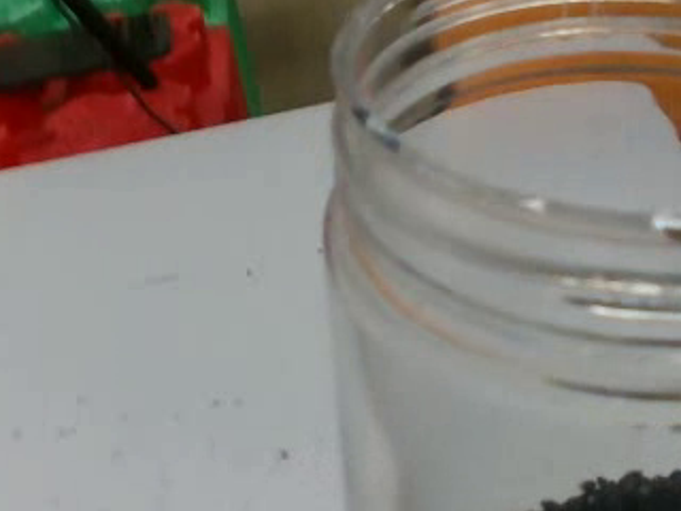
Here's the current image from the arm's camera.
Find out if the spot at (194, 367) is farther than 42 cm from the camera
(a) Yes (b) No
a
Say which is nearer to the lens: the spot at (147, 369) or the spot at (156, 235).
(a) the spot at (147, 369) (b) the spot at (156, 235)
a
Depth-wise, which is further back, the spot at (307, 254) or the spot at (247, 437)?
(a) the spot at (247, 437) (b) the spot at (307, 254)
b
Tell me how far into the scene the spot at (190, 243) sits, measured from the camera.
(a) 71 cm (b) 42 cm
a
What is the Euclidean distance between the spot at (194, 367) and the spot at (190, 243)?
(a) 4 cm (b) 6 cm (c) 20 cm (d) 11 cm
d
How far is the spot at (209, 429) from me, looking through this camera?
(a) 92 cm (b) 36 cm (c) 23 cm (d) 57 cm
d
